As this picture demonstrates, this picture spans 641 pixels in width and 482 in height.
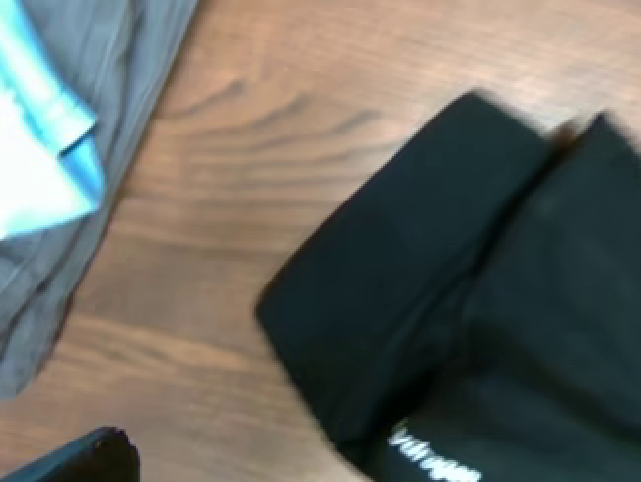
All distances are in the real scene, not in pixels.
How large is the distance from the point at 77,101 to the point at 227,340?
123 mm

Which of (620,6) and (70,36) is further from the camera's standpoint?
(620,6)

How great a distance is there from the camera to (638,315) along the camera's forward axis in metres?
0.286

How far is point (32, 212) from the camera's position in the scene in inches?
9.83

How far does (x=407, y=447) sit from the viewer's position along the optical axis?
10.46 inches

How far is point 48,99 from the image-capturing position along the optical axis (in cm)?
24.2

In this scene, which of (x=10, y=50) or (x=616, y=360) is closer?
(x=10, y=50)

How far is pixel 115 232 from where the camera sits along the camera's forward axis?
0.315m

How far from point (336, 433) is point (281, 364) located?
0.041 m

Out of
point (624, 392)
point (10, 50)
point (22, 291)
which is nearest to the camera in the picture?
point (10, 50)

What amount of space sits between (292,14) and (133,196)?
0.112m

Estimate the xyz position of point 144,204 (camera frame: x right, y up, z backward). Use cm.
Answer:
(-7.8, 1.7, -31.4)

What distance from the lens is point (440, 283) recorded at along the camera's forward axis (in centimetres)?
29.6

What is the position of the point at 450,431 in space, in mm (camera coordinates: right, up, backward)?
(56, -81, -268)

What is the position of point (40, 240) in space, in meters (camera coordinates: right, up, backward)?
(-0.103, 0.000, -0.265)

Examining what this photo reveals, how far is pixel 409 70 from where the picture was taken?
0.998ft

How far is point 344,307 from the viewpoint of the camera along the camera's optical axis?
0.985 ft

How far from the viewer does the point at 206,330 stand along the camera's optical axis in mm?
314

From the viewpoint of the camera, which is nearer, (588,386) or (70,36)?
(70,36)

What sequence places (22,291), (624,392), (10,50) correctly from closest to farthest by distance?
1. (10,50)
2. (22,291)
3. (624,392)

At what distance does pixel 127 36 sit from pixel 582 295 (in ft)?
0.721

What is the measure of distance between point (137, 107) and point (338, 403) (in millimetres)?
153

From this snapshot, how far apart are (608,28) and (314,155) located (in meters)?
0.158
